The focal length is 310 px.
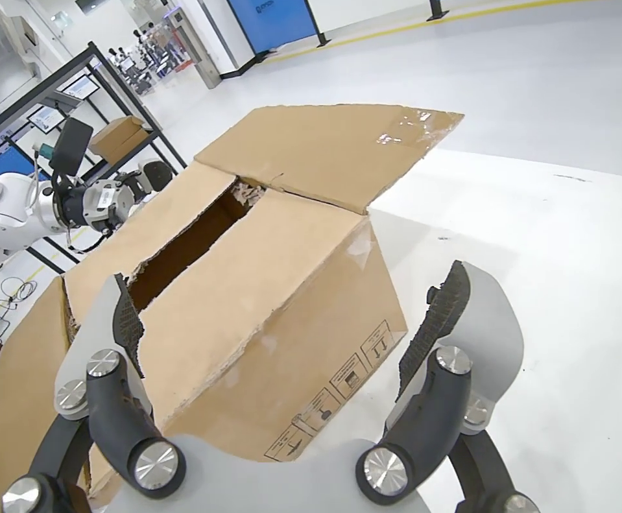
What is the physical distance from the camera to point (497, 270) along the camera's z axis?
312 millimetres

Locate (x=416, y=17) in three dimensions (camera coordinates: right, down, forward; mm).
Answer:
(965, -2201, 2808)

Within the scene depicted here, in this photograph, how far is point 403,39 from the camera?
8.499 ft

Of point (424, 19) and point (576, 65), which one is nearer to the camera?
point (576, 65)

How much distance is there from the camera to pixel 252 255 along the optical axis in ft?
0.777

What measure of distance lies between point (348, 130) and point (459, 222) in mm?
178

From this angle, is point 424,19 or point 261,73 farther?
point 261,73

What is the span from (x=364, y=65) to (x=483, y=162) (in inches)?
105.12

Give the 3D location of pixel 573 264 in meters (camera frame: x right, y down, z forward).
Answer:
(0.236, 0.008, 0.284)

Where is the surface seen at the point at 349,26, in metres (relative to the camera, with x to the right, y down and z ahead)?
(0.410, -2.527, 3.342)

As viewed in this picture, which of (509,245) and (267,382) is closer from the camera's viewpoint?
(267,382)

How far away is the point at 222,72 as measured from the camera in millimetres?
4625

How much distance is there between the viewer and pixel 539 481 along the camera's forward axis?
0.204m

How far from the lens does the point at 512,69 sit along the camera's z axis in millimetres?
1685

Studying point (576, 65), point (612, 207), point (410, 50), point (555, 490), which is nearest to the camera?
point (555, 490)

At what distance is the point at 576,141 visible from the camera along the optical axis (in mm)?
1227

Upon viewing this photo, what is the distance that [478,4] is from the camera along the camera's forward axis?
2396 millimetres

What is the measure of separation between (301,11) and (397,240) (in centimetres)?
416.4

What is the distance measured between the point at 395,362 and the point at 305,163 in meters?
0.204

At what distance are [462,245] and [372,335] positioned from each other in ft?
0.508

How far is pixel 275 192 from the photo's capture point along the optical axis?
27.4cm

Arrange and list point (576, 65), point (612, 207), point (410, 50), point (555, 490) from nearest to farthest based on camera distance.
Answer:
point (555, 490) → point (612, 207) → point (576, 65) → point (410, 50)

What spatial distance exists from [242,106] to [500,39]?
2.498 m
